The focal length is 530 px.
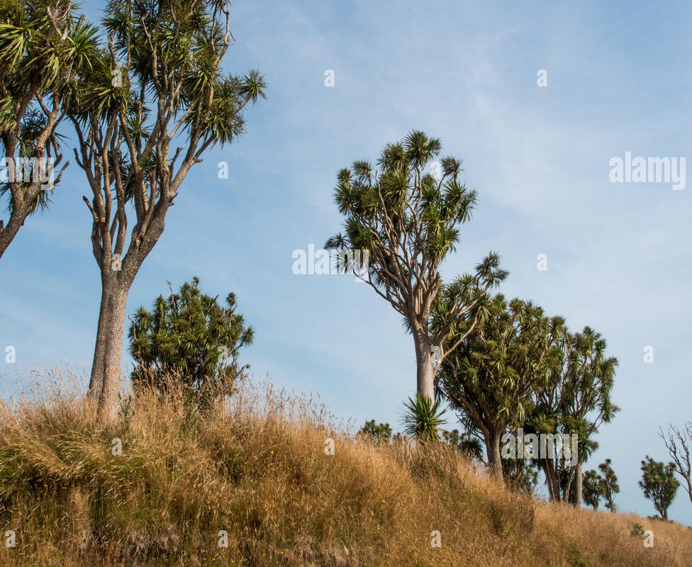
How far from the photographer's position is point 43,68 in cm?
1399

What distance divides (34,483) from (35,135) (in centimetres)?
1292

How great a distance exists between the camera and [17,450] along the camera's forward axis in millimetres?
7299

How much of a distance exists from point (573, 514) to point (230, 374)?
1033 centimetres

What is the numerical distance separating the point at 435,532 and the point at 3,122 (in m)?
13.9

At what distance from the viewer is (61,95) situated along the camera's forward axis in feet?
48.0

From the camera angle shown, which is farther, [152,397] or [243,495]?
[152,397]

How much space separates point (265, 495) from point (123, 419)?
2.93m

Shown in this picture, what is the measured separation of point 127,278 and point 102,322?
4.51ft

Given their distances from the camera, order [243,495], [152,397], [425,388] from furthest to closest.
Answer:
1. [425,388]
2. [152,397]
3. [243,495]

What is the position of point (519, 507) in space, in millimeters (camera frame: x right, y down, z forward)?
(3700, 4788, 11426)

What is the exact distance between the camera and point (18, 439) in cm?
753

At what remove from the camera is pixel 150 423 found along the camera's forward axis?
8481mm

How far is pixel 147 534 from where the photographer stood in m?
6.76

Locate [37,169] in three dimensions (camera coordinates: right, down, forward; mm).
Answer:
(-8253, -3039, 14173)

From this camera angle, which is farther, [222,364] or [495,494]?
[222,364]

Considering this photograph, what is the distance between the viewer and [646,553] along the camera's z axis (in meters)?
12.3

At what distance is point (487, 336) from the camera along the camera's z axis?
28247mm

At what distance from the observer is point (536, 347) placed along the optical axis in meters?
28.6

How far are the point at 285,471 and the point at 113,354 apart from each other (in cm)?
713

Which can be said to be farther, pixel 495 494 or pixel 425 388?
pixel 425 388

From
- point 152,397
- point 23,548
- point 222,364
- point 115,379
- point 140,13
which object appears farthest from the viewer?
point 222,364

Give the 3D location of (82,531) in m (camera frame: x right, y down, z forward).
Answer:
(-3.26, 3.08, 6.45)
